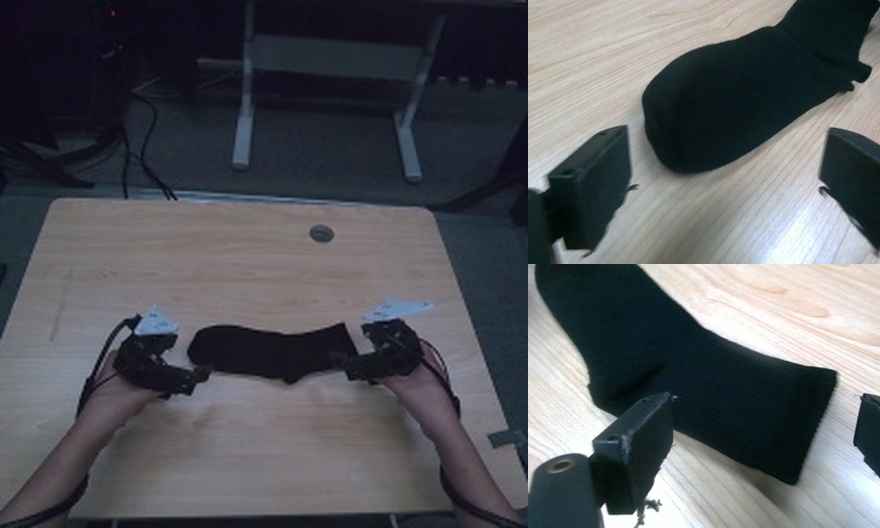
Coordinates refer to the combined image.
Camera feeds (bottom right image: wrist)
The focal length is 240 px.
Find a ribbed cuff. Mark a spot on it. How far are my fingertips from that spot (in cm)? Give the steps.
Where the fingertips would meet: at (758, 409), depth ≈ 11.2 cm
Ribbed cuff: at (727, 391), depth ≈ 15.8 cm
Forward = object depth - fingertip depth = 15.8 - 11.2 = 4.6 cm
Right of the fingertips ≈ -1.7 cm
Down from the fingertips ≈ -1.0 cm
Straight-line distance = √(forward² + right² + down²) = √(4.6² + (-1.7)² + (-1.0)²) = 5.0 cm
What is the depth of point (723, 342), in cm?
18.0
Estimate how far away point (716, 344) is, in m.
0.178
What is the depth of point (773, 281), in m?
0.212
